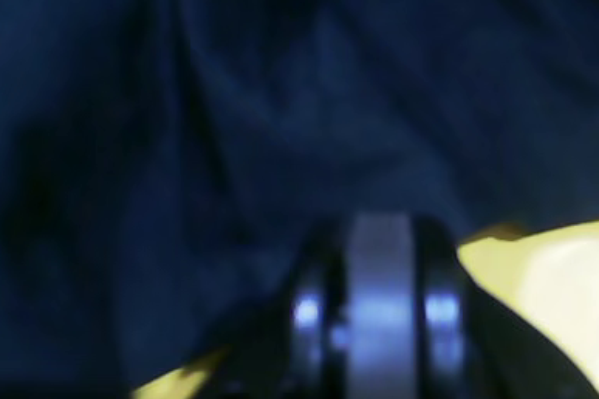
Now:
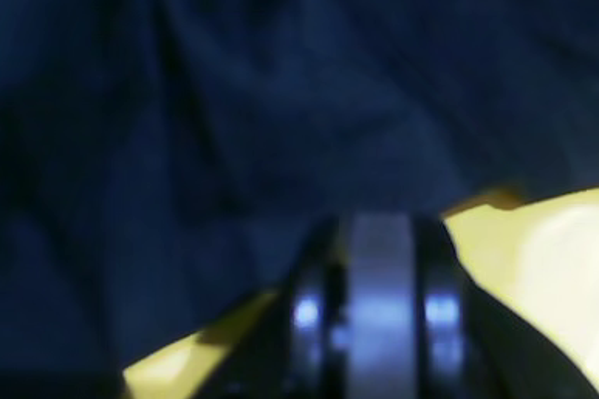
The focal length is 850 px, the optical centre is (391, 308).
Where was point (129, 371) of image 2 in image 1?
[137, 393]
